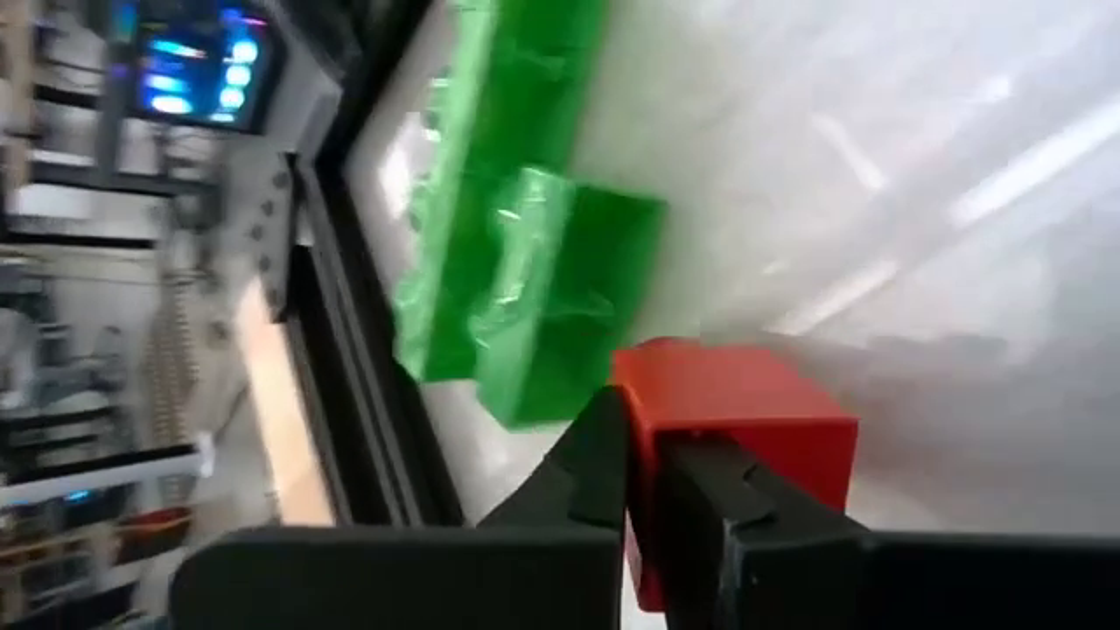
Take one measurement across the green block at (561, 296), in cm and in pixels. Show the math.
True size ≈ 5.7 cm
Edges: (529, 425), (589, 185)
Size in the image = √((589 − 529)² + (425 − 185)²) = 247 px
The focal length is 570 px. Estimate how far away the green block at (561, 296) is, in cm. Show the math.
Distance from the camera = focal length × true size / size in the image = 570 × 5.7 / 247 = 13.2 cm
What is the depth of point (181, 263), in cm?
314.9
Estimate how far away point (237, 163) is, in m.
2.603
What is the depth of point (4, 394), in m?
3.082
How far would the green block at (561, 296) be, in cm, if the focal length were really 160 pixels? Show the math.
Distance from the camera = focal length × true size / size in the image = 160 × 5.7 / 247 = 3.7 cm
